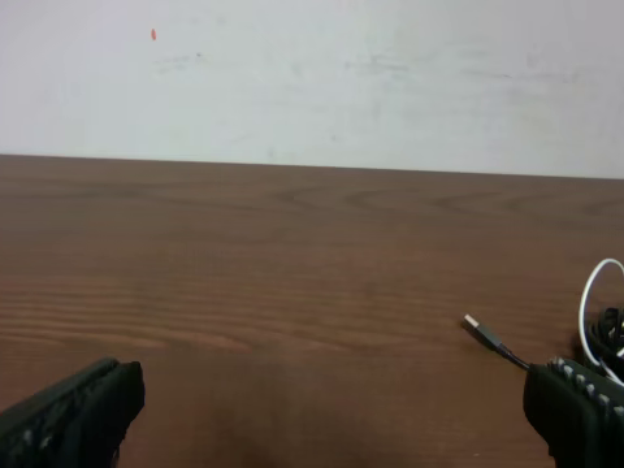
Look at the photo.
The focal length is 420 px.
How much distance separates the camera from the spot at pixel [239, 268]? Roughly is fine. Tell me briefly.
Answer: Measured from the camera, the spot at pixel [239, 268] is 40 cm away.
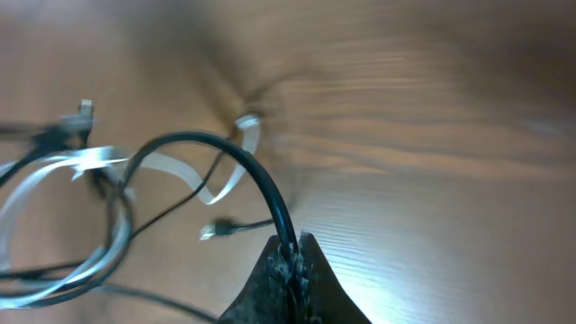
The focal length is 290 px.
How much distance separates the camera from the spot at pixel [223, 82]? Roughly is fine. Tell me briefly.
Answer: Measured from the camera, the spot at pixel [223, 82] is 35 cm away.
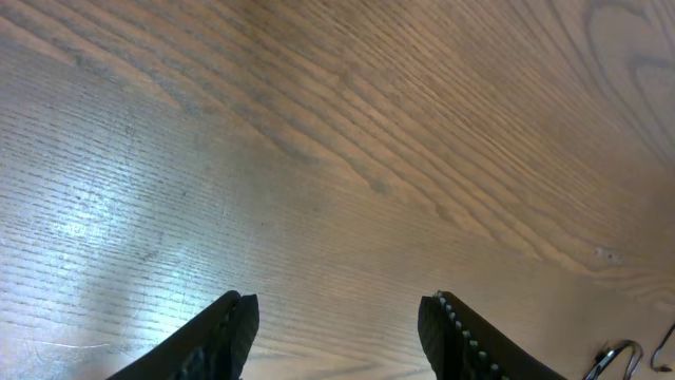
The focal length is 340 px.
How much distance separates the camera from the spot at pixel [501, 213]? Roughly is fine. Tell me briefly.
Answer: Measured from the camera, the spot at pixel [501, 213] is 38 cm away.
